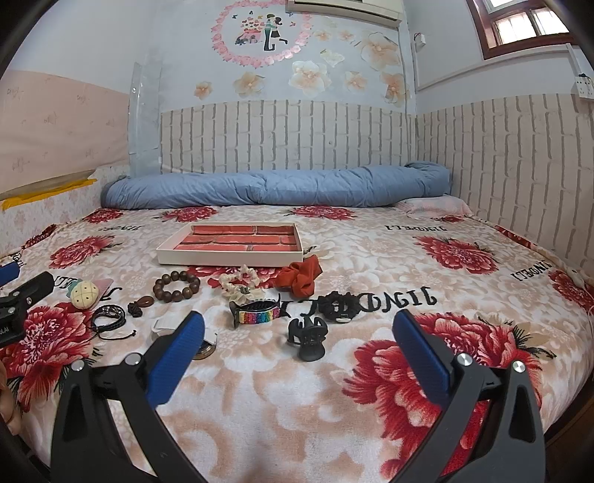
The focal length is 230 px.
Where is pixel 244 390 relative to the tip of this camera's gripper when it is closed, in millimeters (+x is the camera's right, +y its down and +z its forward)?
(-53, 106, 56)

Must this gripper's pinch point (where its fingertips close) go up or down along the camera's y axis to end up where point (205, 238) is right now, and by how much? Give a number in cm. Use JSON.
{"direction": "up", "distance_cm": 5.1}

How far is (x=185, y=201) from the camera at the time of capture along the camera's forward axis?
3.345ft

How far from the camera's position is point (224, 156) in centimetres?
137.7

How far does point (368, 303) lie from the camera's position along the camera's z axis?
13.59 inches

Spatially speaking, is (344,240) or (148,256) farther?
(344,240)

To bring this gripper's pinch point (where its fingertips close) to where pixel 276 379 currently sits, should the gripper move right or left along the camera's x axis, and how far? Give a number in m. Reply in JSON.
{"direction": "left", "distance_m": 0.023}

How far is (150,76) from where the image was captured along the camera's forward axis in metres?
1.07

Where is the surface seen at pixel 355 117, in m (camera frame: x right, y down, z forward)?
(0.387, -0.847, 1.337)

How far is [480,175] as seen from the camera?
0.83 metres

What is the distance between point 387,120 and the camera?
1345mm

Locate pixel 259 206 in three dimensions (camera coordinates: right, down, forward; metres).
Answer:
(-0.177, -0.170, 1.035)

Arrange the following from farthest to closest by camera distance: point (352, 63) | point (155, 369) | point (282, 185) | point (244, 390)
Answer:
point (352, 63) → point (282, 185) → point (244, 390) → point (155, 369)

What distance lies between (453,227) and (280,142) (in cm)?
112.1

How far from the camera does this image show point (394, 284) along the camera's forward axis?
1.331ft

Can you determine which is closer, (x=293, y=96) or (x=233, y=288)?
(x=233, y=288)

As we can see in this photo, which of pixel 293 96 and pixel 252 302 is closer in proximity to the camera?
pixel 252 302

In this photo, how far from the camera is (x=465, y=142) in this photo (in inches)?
35.35

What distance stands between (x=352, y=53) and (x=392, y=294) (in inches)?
64.52

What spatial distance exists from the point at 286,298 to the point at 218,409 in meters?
0.23

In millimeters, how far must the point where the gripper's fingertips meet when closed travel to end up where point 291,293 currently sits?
265

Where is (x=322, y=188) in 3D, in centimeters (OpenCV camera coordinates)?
(11.7, -26.1, 106.0)

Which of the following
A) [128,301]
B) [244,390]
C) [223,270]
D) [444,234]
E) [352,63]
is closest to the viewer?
[244,390]

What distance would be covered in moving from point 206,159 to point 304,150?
65.6 centimetres

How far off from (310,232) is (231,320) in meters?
0.45

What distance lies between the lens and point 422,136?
130.7cm

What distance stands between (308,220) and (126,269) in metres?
0.59
